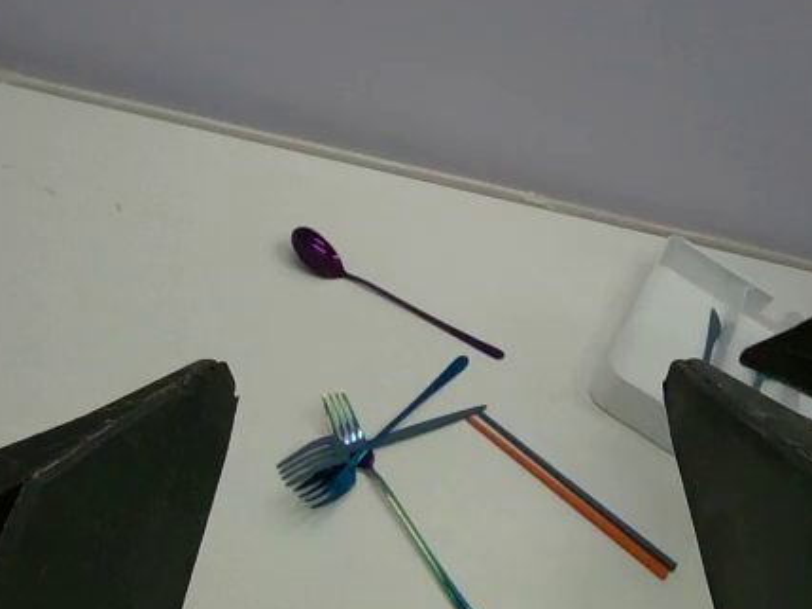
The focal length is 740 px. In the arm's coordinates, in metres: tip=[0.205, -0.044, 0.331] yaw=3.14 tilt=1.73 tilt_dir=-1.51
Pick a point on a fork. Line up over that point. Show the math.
Fork: at (339, 409)
Spot straight below the gripper: below the image
Gap right in the image ~ 0.021 m
Gap up in the image ~ 0.243 m
Image right, in the arm's axes = (cos(yaw), sin(yaw)) = (cos(3.14), sin(3.14)) = (-1.000, 0.002)
Image up, in the arm's axes = (-sin(yaw), cos(yaw)) = (-0.002, -1.000)
Move = gap right * image right + gap up * image up = 0.021 * (-1.000, 0.002) + 0.243 * (-0.002, -1.000) = (-0.021, -0.243) m
New position = tip + move = (0.205, -0.044) + (-0.021, -0.243) = (0.184, -0.287) m
Distance to move = sqrt((-0.021)**2 + (-0.243)**2) = 0.244 m
Already lined up (within 0.02 m)? 0.244 >= 0.02, so no
